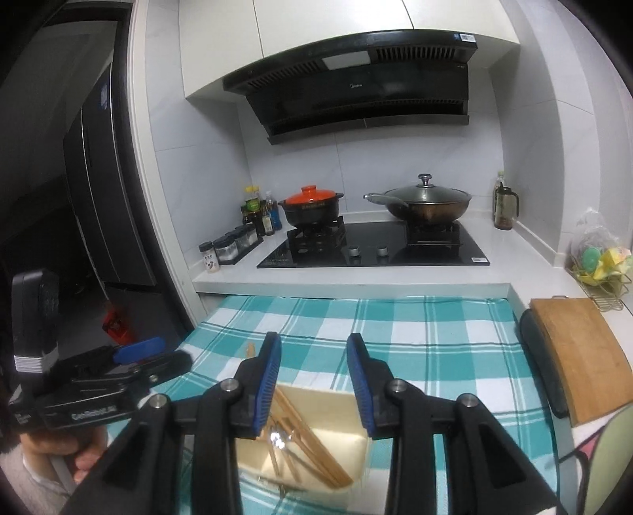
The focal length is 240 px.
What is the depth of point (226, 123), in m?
0.953
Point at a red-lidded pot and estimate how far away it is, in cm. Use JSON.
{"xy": [311, 208], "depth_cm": 82.0}
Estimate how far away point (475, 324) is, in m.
0.459
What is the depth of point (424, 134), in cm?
84.0
